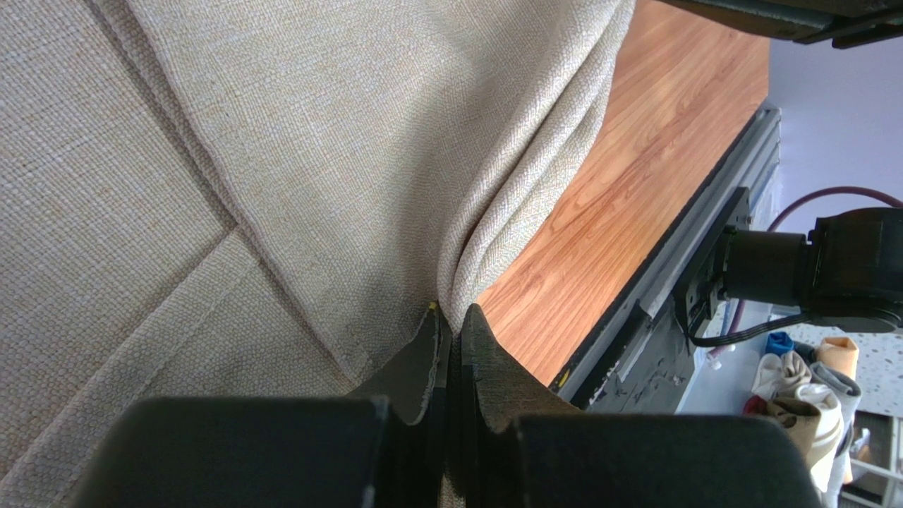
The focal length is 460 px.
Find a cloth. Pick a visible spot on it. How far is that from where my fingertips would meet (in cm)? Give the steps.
Where the fingertips would meet: pixel (455, 317), depth ≈ 14.9 cm
Cloth: pixel (782, 375), depth ≈ 64.0 cm
Forward = object depth - fingertip depth = 64.0 - 14.9 = 49.1 cm
Right of the fingertips ≈ 45.8 cm
Down from the fingertips ≈ 14.6 cm
Total distance = √(forward² + right² + down²) = √(49.1² + 45.8² + 14.6²) = 68.7 cm
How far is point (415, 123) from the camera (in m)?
0.141
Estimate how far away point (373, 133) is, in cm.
13.2
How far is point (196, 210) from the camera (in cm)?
10.3
